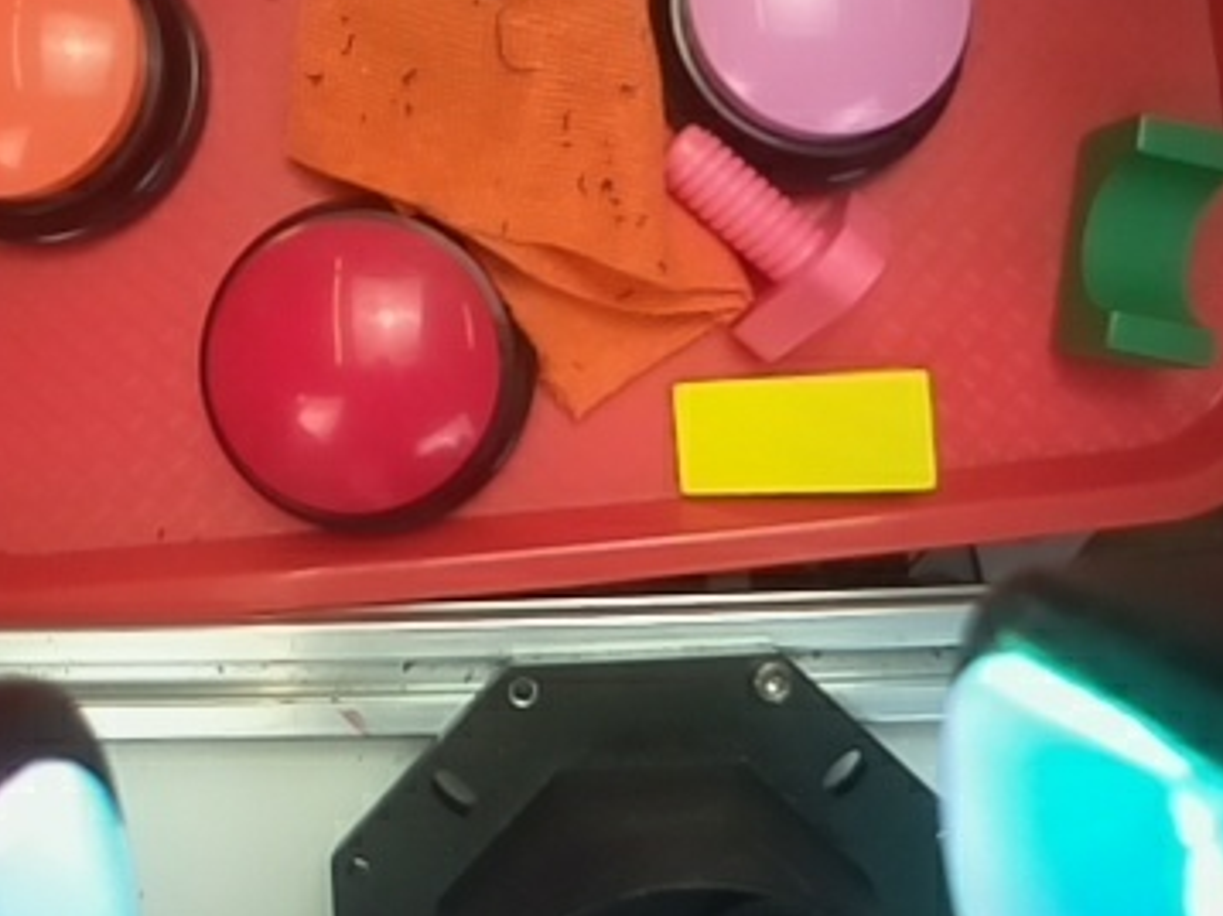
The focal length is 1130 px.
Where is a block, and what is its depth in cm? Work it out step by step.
Position in the image: (1149, 237)
Endpoints: (1131, 363), (1169, 119)
Apparent size = √((1169 - 1131)² + (363 - 119)²) = 247 px
True size ≈ 6.3 cm
Depth = focal length × true size / apparent size = 1130 × 6.3 / 247 = 28.8 cm
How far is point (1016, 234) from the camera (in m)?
0.305
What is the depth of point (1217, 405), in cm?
30.3
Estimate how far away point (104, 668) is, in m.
0.286
